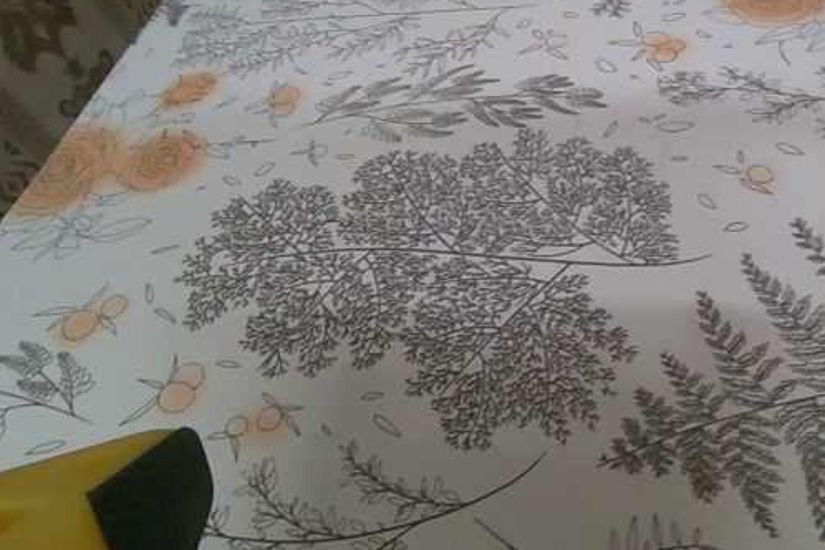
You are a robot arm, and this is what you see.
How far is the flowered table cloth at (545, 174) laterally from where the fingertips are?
1.1 centimetres to the right
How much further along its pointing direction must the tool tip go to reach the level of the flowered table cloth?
12.7 centimetres
